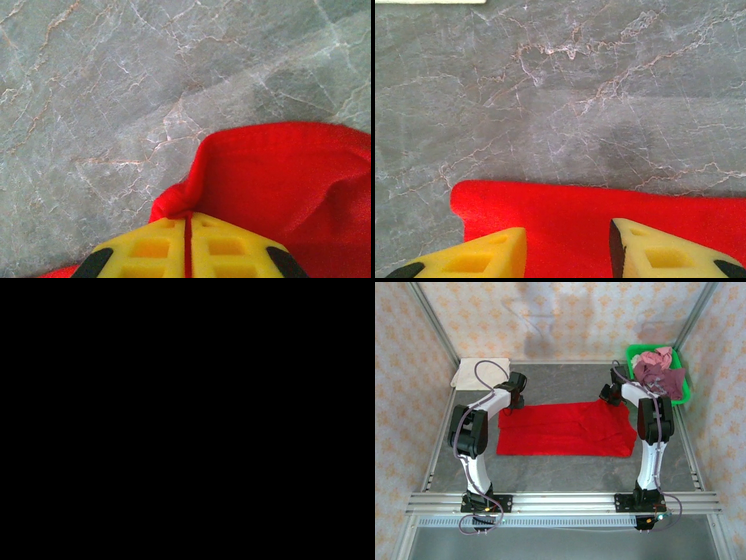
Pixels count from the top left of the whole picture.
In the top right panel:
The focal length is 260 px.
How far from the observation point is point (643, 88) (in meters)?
0.14

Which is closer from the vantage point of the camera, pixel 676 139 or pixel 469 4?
pixel 676 139

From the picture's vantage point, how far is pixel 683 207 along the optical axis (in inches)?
4.91

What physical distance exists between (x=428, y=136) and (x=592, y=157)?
0.11 m

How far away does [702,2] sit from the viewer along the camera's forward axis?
0.426ft

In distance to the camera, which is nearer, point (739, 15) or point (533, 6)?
point (739, 15)

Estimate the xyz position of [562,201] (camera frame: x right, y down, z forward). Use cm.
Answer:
(0.1, 3.3, 13.6)

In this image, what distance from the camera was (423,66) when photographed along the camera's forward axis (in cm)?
16.9

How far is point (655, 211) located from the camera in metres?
0.13

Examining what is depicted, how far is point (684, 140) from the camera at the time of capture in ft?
0.43

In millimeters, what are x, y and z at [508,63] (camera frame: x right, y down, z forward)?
(-31, -45, 154)

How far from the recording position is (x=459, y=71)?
0.532 feet

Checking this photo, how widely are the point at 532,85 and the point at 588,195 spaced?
0.07 meters

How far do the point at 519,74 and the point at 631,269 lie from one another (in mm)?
121

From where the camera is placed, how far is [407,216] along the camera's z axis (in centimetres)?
16.9

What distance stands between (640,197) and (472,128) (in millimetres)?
105
